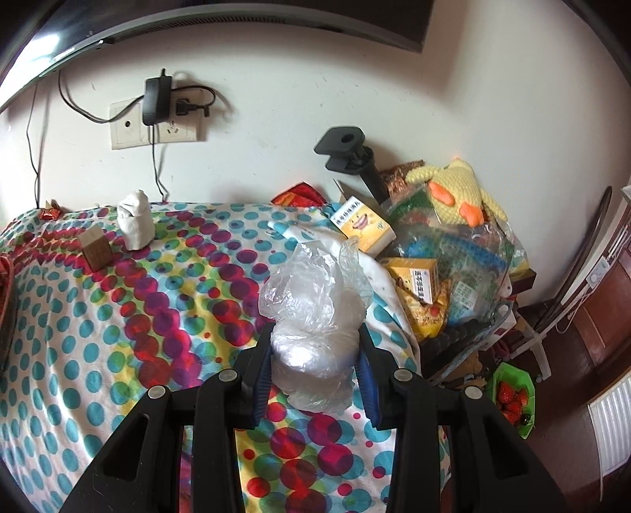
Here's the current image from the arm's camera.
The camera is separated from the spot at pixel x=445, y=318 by 299 millimetres.
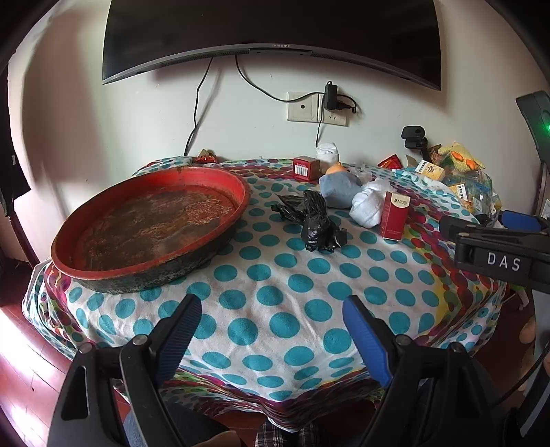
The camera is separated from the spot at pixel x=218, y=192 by 383 millimetres.
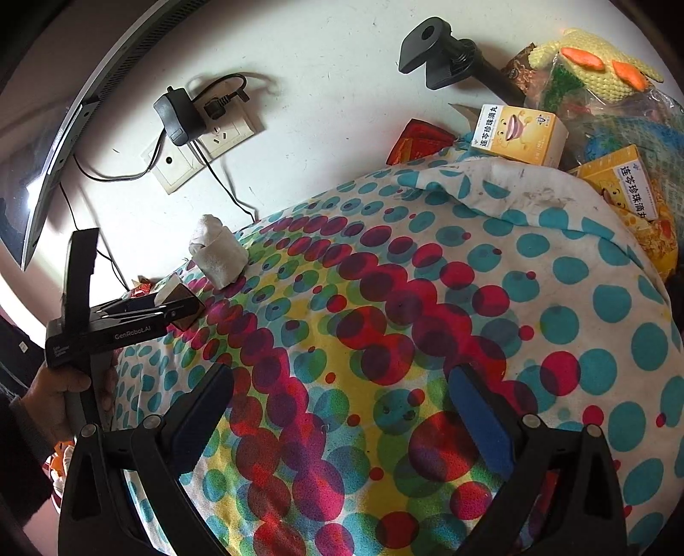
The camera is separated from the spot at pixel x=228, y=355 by 206 millimetres.
